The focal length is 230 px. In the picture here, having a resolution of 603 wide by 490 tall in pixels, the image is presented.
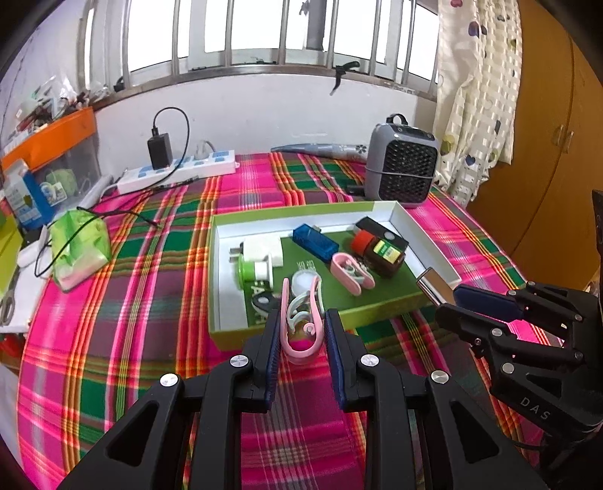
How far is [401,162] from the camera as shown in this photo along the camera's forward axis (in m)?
0.287

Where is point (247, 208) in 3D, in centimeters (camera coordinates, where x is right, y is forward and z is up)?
(-7.6, 31.9, 6.8)

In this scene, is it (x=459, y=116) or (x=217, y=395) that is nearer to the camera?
(x=217, y=395)

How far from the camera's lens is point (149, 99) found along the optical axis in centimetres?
39.2

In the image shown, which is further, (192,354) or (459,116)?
(459,116)

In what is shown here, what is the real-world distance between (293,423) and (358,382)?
10.0 centimetres

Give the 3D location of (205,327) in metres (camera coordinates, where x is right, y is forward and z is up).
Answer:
(-0.083, 0.185, -0.062)

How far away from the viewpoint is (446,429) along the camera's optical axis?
4.1 centimetres

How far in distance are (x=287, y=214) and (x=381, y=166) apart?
153mm

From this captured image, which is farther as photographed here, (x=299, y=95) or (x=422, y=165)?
(x=299, y=95)

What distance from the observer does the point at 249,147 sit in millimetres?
581

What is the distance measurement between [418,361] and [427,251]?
0.429ft

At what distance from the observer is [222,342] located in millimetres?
159

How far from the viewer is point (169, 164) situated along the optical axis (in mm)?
380

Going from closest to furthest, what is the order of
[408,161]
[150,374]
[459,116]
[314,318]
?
[314,318], [150,374], [408,161], [459,116]

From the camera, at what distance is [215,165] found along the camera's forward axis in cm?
38.7

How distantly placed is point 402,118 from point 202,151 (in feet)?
1.226

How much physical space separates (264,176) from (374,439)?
0.413 meters

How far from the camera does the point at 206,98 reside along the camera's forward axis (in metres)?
0.452

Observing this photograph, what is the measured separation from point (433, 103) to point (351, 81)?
0.356 m

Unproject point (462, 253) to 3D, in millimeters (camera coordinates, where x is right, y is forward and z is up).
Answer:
(234, 277, 4)

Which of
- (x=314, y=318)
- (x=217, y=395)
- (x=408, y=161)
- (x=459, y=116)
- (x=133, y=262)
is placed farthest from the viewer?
(x=459, y=116)

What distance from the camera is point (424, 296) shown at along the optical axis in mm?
190
